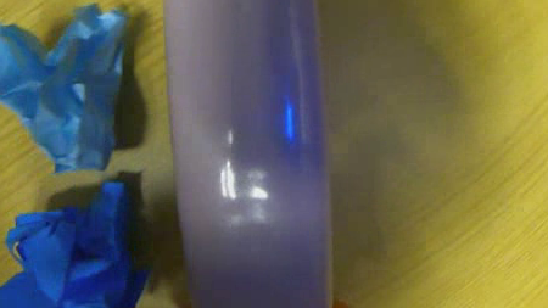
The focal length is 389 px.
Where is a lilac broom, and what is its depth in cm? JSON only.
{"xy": [245, 147], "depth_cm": 8.6}
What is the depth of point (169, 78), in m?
0.09
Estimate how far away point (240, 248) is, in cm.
8.9
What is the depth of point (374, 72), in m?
0.14
